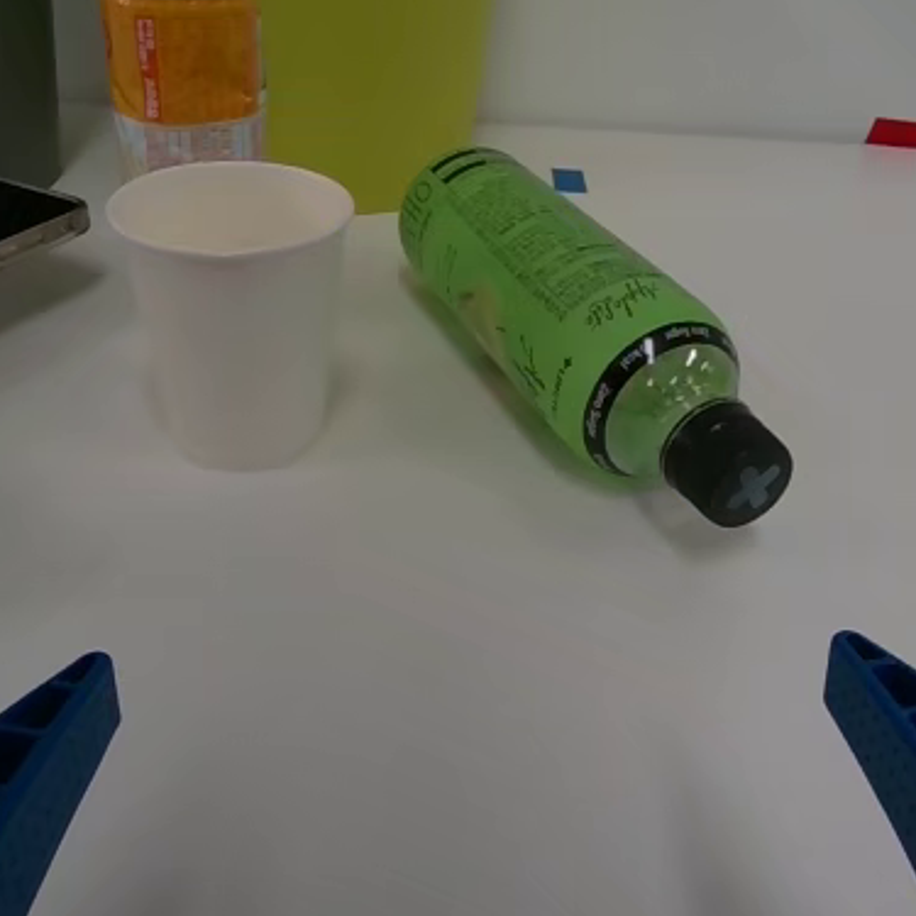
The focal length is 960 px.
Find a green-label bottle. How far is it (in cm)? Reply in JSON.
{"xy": [582, 311], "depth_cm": 29.6}
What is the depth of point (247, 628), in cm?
25.4
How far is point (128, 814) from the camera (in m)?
0.207
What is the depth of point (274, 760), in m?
0.221
